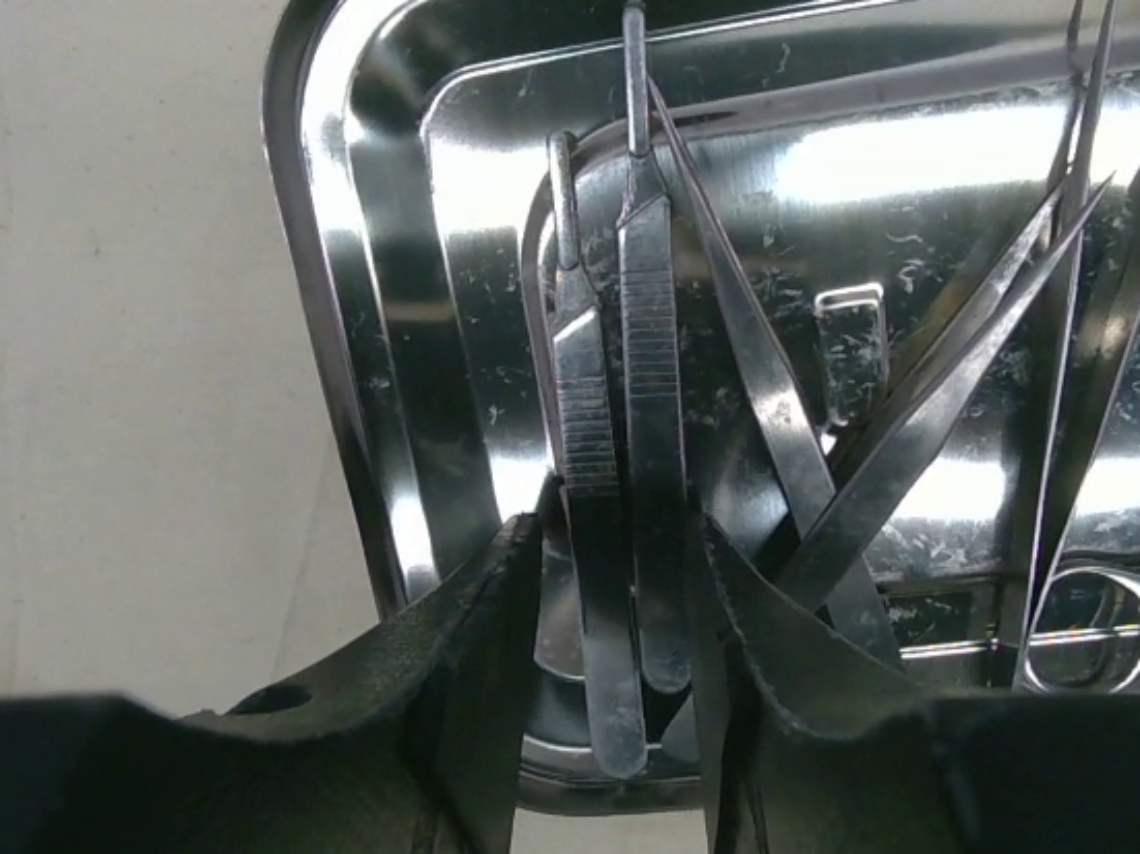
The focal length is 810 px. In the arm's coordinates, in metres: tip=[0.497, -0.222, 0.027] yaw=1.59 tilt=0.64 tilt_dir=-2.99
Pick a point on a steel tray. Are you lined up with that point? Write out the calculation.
Steel tray: pixel (863, 65)
Where the gripper would land if it went straight down: (614, 524)
Error right in the picture: about 0.041 m
Error up in the picture: about 0.080 m
Picture right, in the arm's axes = (cos(yaw), sin(yaw)) = (cos(1.59), sin(1.59)) = (-0.019, 1.000)
Picture up, in the arm's axes = (-sin(yaw), cos(yaw)) = (-1.000, -0.019)
Move = error right * picture right + error up * picture up = 0.041 * (-0.019, 1.000) + 0.080 * (-1.000, -0.019) = (-0.081, 0.039) m
Target = tip + move = (0.497, -0.222) + (-0.081, 0.039) = (0.416, -0.183) m
Distance to move = sqrt((-0.081)^2 + 0.039^2) = 0.090 m
Lined up (within 0.02 m)? 0.090 >= 0.02, so no
